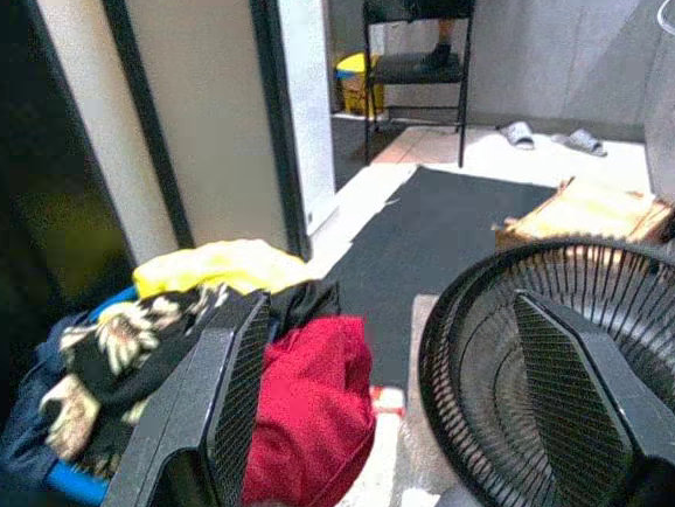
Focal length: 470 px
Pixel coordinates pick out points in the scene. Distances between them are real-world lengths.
The segment joining the spot at <160, 148> and the spot at <189, 318> has a length of 67 centimetres.
The spot at <580, 328> lies at roughly 9 centimetres from the camera.
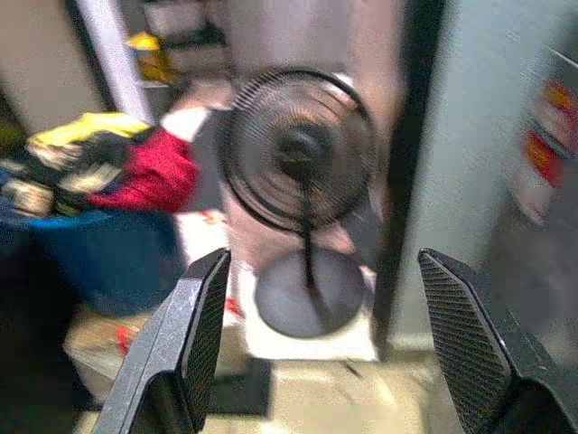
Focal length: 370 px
The segment joining the spot at <84, 143> and the spot at <342, 159> has a length of 47 centimetres.
The spot at <84, 143> lies at roughly 62 centimetres from the camera.
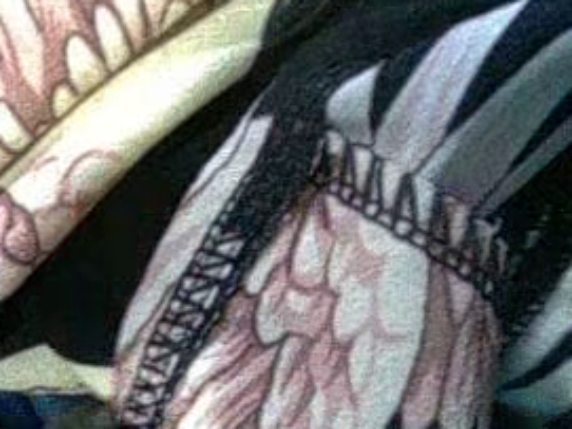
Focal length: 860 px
The segment joining the spot at <393, 165> and the spot at <475, 353> has a length of 2 centimetres.
The spot at <146, 24> lies at roughly 10 centimetres from the camera.
